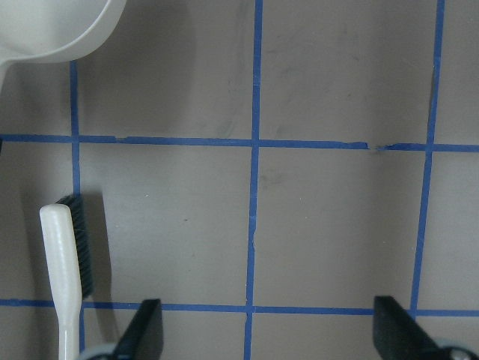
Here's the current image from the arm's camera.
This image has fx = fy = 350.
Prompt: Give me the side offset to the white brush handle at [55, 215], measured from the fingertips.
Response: 241 millimetres to the left to line up with the white brush handle at [55, 215].

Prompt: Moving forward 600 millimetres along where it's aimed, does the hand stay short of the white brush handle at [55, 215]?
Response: No

